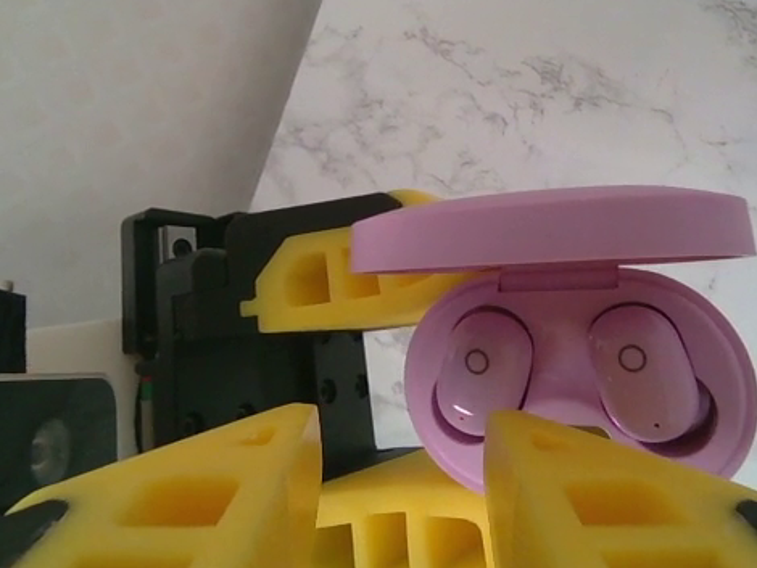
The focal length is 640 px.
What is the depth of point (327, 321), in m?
0.129
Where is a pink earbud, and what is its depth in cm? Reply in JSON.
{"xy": [487, 366], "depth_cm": 11.0}
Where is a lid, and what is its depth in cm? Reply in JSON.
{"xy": [604, 224], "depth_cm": 7.6}
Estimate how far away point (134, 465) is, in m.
0.071
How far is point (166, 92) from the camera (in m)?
0.668
